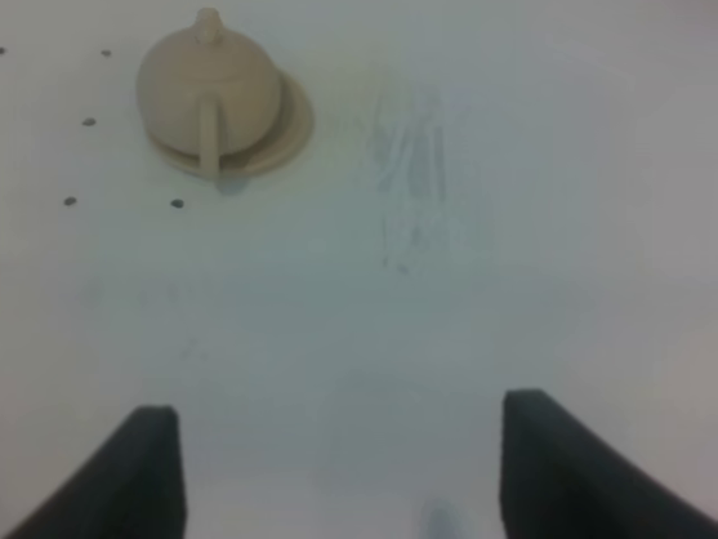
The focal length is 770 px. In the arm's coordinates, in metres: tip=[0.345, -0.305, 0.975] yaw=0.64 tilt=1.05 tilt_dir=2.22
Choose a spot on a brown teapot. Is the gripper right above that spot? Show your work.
Brown teapot: pixel (209, 85)
Where the gripper would land: below the picture
Error right in the picture ≈ -0.062 m
Error up in the picture ≈ 0.295 m
Picture right, in the arm's axes = (cos(yaw), sin(yaw)) = (cos(0.64), sin(0.64)) = (0.802, 0.597)
Picture up, in the arm's axes = (-sin(yaw), cos(yaw)) = (-0.597, 0.802)
Move = error right × picture right + error up × picture up = -0.062 × (0.802, 0.597) + 0.295 × (-0.597, 0.802) = (-0.226, 0.200) m
Goal = tip + move = (0.345, -0.305) + (-0.226, 0.200) = (0.119, -0.105) m
Length of the move = √((-0.226)² + 0.200²) = 0.302 m
Lined up (within 0.02 m)? 0.302 ≥ 0.02, so no
